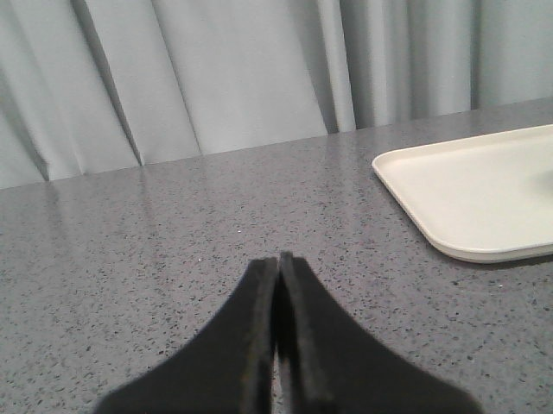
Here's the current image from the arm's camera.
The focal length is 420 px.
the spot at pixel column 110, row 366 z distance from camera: 23.9 cm
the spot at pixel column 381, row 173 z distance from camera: 41.4 cm
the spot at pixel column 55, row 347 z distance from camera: 26.2 cm
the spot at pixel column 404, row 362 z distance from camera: 6.7 cm
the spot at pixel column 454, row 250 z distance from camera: 27.0 cm
